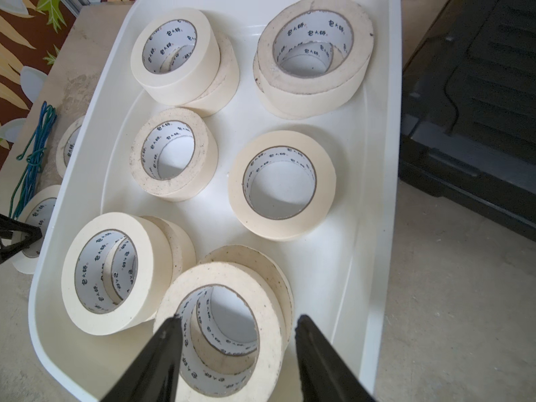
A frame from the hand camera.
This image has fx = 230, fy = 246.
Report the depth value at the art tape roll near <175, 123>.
roughly 12.3 in
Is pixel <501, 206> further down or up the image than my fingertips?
up
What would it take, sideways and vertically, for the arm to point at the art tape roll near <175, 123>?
3.4 in left and 1.5 in up
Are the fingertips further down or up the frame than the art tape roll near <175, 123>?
down
